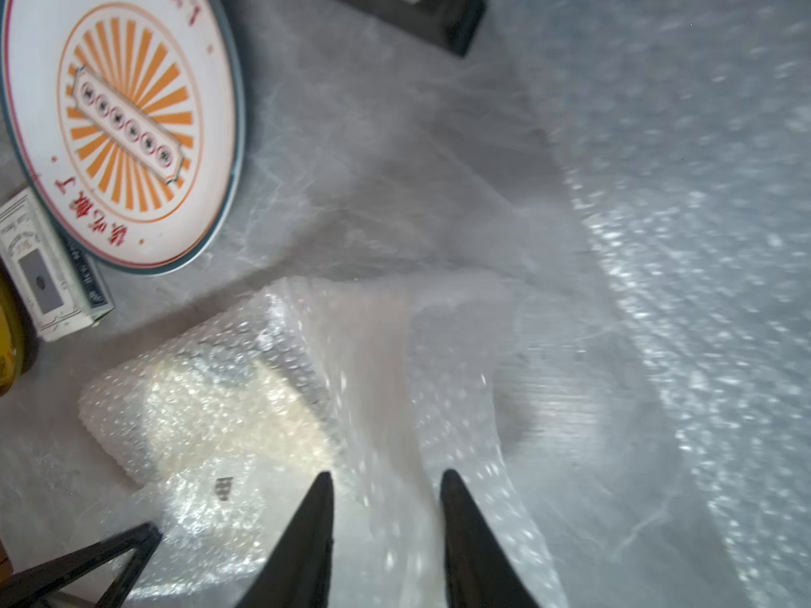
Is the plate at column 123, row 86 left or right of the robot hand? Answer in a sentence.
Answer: Measured against the claw, the plate at column 123, row 86 lies left.
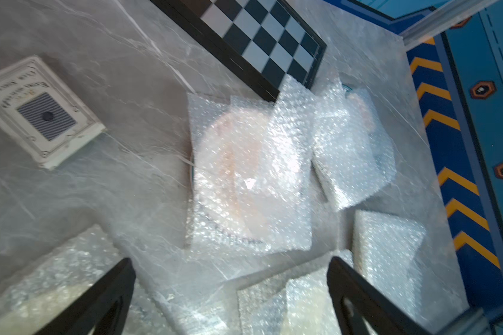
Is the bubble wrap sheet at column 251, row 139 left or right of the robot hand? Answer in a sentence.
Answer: Measured against the claw, the bubble wrap sheet at column 251, row 139 lies right.
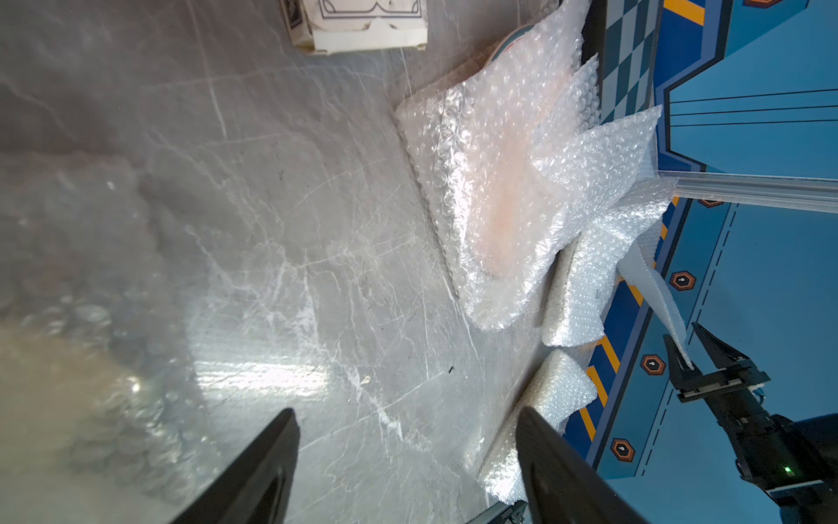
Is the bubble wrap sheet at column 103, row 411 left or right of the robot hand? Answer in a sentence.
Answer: Measured against the claw, the bubble wrap sheet at column 103, row 411 lies left.
